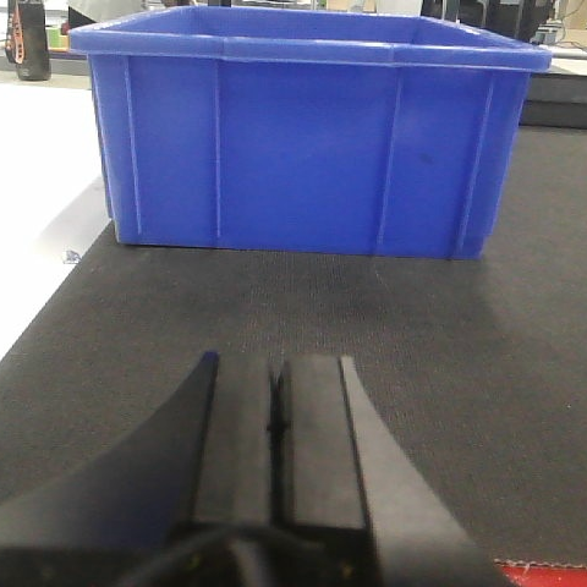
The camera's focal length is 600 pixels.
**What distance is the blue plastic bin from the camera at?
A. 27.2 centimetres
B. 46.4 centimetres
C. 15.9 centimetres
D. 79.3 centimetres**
B

